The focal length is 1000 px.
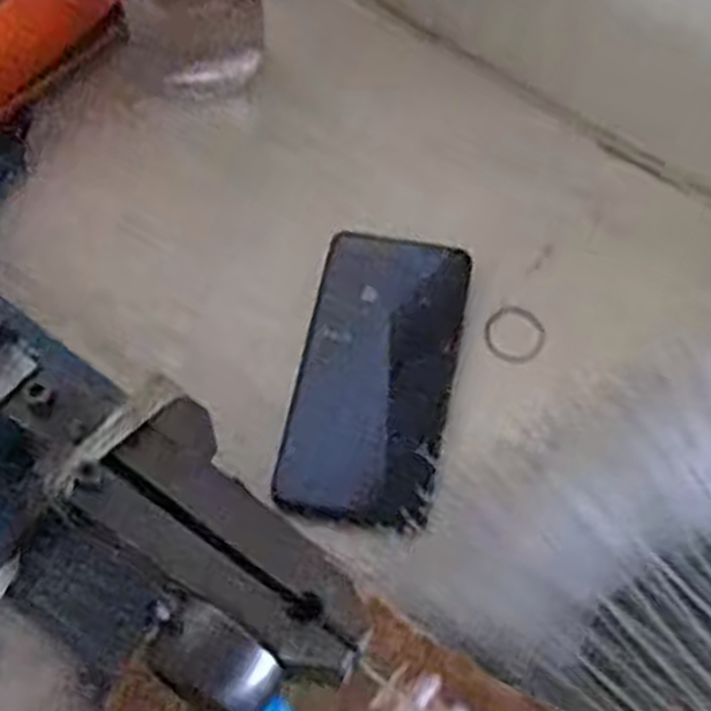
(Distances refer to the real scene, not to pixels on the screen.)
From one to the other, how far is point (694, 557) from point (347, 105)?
348mm

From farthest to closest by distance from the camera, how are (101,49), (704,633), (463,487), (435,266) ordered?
1. (101,49)
2. (435,266)
3. (463,487)
4. (704,633)

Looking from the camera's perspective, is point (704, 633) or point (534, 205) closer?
point (704, 633)

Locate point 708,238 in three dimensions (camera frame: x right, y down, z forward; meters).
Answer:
(0.191, -0.062, 0.558)

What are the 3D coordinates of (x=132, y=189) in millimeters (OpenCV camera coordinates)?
(-129, -94, 589)

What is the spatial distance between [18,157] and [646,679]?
433 mm

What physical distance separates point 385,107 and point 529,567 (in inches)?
12.58

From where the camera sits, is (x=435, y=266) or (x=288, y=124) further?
(x=288, y=124)

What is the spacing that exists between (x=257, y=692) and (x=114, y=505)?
0.242 feet

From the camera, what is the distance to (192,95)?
612 mm

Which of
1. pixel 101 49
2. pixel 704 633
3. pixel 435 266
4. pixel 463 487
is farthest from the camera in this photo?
pixel 101 49

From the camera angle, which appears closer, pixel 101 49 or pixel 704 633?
pixel 704 633

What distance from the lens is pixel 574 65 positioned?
584 millimetres

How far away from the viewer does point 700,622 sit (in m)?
0.387

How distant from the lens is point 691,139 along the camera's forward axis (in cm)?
55.9

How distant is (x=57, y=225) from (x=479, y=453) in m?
0.270

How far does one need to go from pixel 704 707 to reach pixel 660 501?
0.267ft

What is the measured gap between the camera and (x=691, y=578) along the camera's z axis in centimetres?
39.0

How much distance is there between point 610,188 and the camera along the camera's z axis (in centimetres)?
57.9

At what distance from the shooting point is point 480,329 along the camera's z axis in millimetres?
531

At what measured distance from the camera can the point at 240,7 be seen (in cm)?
61.2

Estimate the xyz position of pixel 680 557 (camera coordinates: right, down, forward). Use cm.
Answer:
(12.8, 8.0, 39.1)

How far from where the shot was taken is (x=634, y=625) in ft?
1.276
